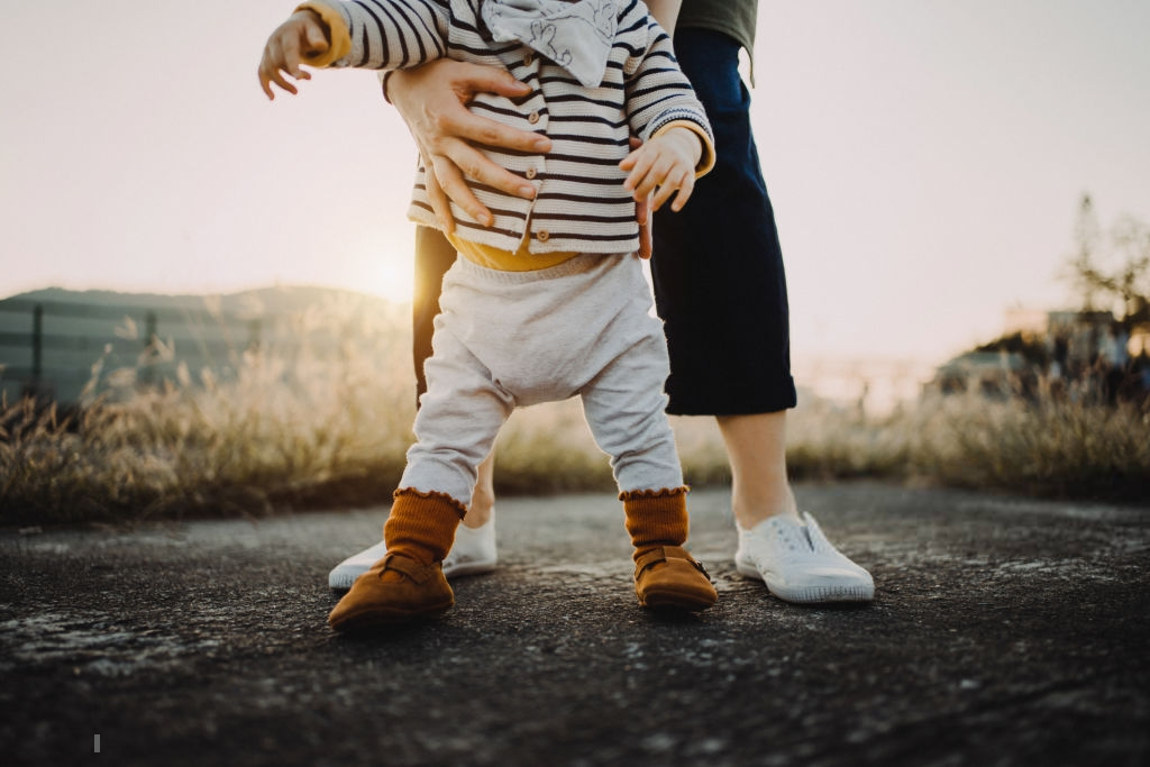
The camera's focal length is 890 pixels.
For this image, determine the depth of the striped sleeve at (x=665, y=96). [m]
0.957 meters
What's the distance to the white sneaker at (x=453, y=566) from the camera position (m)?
1.047 meters
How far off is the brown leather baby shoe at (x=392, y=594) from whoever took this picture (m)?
0.778 meters
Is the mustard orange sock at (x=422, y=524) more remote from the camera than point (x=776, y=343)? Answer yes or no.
No
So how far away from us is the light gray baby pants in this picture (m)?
0.912 meters
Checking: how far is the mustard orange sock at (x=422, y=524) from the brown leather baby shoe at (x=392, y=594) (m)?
0.088 meters
